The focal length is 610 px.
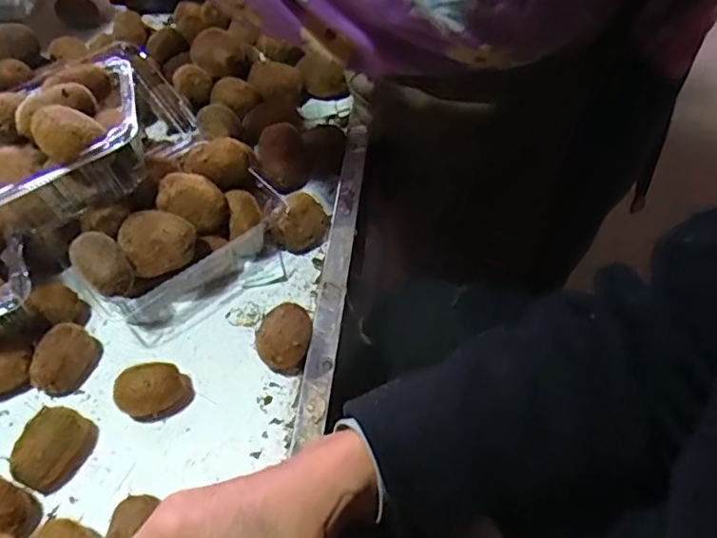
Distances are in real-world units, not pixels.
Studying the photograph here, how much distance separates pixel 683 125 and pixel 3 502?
1.843 m

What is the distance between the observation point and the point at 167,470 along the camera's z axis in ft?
1.380

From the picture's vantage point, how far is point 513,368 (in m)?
0.348

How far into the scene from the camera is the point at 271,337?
44.6 centimetres

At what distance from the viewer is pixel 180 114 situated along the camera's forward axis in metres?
0.578

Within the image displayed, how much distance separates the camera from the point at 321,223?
53.1 cm

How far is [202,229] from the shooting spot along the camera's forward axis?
0.490 metres

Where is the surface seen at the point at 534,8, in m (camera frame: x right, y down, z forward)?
(0.090, -0.133, 0.309)

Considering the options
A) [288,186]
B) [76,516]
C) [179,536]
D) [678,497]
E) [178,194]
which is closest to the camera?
[678,497]

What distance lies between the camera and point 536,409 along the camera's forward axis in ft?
1.075

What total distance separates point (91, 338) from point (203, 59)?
318 millimetres

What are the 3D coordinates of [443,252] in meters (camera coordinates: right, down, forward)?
(0.088, -0.017, 0.628)

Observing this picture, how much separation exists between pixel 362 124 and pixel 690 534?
47.3 centimetres

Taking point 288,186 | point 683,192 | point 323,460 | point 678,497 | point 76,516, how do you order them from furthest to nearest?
1. point 683,192
2. point 288,186
3. point 76,516
4. point 323,460
5. point 678,497

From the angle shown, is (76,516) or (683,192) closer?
(76,516)

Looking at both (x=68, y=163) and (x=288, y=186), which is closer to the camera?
(x=68, y=163)

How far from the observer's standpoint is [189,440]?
0.435 m

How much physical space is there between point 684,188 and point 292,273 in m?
1.701

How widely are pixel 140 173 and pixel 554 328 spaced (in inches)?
12.78

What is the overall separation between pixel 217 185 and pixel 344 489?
296 millimetres

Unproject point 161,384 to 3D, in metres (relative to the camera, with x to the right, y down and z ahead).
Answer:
(-0.139, 0.082, 0.429)

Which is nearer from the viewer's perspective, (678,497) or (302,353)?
(678,497)

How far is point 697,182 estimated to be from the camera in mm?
1818
